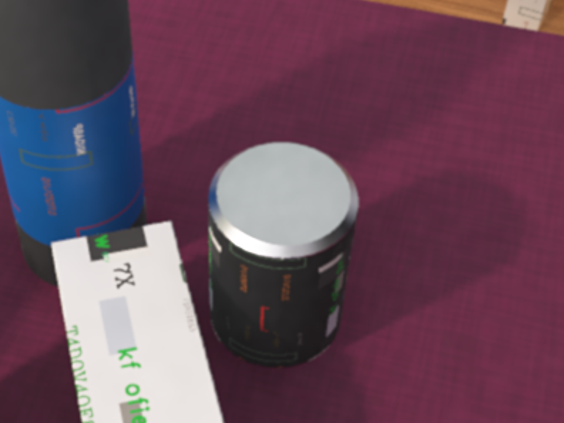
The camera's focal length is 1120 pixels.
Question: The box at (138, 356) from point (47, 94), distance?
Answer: about 13.1 cm

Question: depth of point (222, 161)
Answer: about 71.1 cm

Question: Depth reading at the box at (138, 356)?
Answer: about 52.9 cm

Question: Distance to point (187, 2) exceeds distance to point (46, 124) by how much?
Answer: about 27.0 cm

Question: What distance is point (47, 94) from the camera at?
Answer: about 52.0 cm

